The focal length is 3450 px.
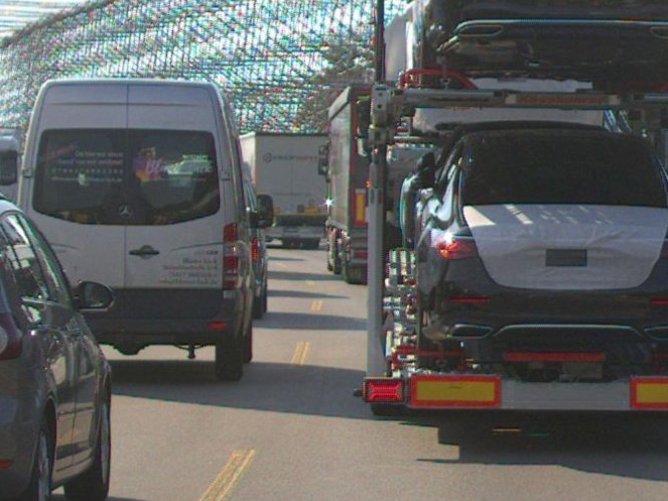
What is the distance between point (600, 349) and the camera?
2311 centimetres

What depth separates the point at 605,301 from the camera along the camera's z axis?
21.0m

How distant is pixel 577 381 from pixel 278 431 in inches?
82.3

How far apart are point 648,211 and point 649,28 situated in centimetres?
114

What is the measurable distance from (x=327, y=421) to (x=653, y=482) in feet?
18.9

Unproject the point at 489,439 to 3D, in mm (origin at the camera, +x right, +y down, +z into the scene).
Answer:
(1033, 1250, 23034)

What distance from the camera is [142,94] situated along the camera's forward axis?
96.9ft

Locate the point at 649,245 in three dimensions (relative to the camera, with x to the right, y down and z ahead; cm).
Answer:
(192, -3, 2098)

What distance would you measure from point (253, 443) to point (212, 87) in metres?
7.52

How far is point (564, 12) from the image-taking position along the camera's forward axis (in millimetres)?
20940

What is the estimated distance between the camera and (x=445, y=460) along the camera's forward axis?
20981 mm

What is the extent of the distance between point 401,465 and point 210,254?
29.0ft

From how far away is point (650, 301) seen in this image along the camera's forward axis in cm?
2095

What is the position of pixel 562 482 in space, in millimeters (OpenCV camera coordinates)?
(1284, 1295, 19396)

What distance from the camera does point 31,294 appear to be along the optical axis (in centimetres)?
1485

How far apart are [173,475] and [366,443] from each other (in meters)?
2.91

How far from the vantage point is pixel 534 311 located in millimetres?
21100

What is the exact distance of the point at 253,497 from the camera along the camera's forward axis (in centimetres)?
1823
